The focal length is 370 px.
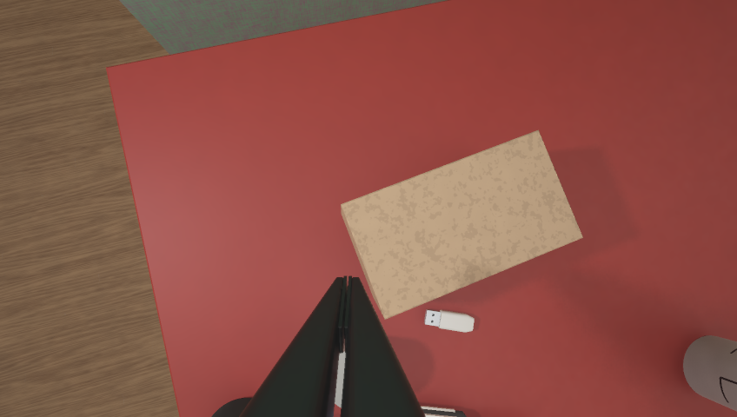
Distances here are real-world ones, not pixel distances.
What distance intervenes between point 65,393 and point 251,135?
4.233 ft

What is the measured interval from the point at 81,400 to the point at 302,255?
1257mm

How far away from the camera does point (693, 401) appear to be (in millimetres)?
323

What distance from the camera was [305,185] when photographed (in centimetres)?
31.4

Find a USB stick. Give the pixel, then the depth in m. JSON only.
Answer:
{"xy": [449, 321], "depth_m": 0.304}

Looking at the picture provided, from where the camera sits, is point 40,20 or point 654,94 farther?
point 40,20

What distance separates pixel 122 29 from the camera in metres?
1.21

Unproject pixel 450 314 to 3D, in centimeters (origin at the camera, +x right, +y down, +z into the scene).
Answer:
(6.8, 8.8, 30.5)

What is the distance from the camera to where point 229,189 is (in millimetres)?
309

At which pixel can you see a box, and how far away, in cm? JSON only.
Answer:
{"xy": [459, 223], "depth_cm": 23.3}

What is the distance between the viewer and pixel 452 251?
231mm

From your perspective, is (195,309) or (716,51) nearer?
(195,309)

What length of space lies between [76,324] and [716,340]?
1456 millimetres

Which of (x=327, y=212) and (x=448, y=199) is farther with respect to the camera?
(x=327, y=212)

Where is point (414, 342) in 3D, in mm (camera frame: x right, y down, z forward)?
(38, 112, 310)

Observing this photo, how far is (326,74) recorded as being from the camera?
0.32 m

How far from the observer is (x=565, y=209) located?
239mm

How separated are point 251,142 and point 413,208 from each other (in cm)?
16.1

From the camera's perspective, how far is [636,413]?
318 mm
